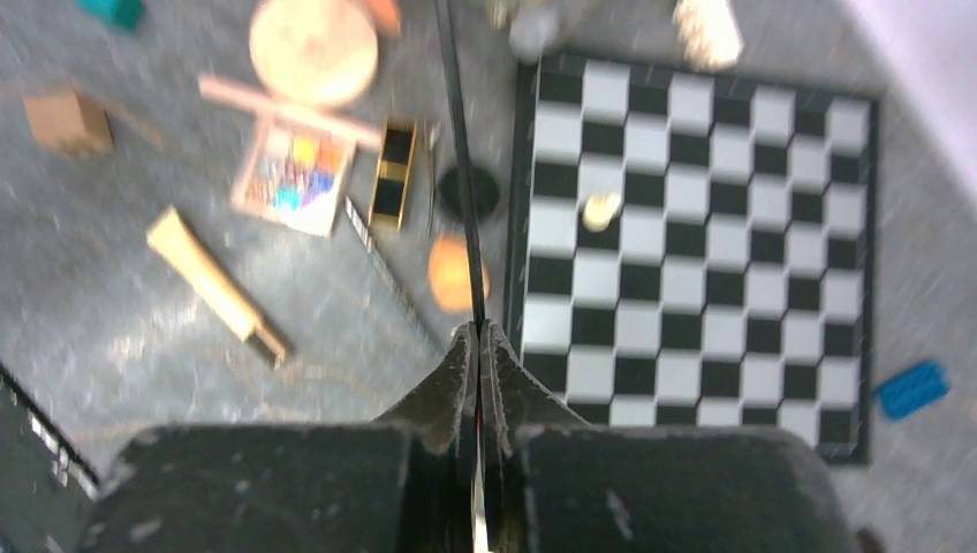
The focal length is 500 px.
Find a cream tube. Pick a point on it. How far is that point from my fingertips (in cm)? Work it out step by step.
Where the fingertips would meet: pixel (480, 334), depth ≈ 15.0 cm
Cream tube: pixel (171, 239), depth ≈ 33.5 cm
Ahead = object depth − fingertip depth = 33.5 − 15.0 = 18.5 cm
Right of the fingertips ≈ -21.2 cm
Down from the fingertips ≈ -4.3 cm
Distance = √(ahead² + right² + down²) = √(18.5² + (-21.2)² + (-4.3)²) = 28.5 cm
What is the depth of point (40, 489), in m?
0.327
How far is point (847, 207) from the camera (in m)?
0.410
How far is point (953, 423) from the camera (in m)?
0.445
